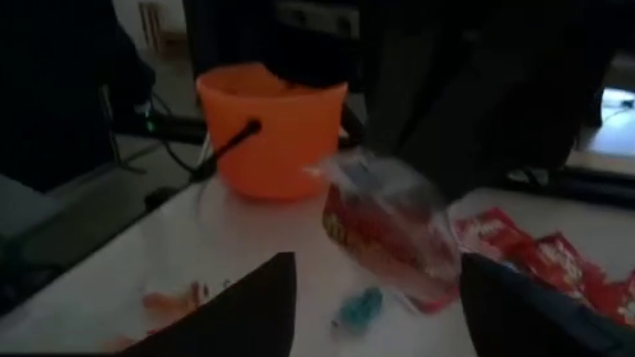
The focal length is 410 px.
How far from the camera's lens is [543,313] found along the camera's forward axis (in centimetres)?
6.8

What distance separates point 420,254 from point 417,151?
24 millimetres

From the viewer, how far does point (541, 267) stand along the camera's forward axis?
370 mm

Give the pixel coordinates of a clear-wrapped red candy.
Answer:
(385, 227)

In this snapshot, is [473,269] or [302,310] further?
[302,310]

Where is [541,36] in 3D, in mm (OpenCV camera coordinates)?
(55, -35, 99)

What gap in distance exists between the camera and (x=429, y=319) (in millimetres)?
334

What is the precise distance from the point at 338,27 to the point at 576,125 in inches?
3.54

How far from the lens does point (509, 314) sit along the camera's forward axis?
7.7cm

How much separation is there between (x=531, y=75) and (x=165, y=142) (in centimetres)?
74.3

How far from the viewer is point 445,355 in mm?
300

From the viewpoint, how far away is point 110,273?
401mm

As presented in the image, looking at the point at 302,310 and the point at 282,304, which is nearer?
the point at 282,304

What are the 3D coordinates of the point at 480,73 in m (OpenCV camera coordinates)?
(0.040, -0.026, 0.101)

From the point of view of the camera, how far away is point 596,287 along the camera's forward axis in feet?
1.14

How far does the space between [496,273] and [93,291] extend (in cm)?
38.4

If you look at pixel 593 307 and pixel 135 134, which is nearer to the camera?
pixel 593 307

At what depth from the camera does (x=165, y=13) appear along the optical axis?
3752mm
